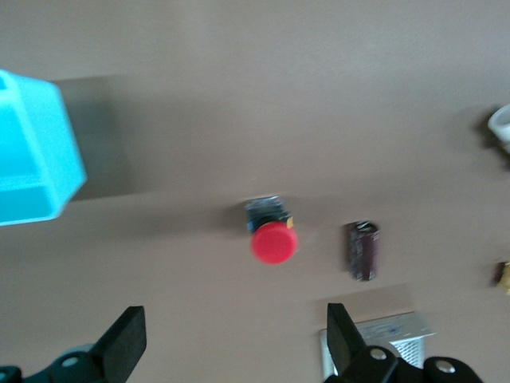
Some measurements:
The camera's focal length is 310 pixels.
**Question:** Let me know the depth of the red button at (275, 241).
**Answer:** 25.6 centimeters

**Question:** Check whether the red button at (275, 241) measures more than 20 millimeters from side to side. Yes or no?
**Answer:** yes

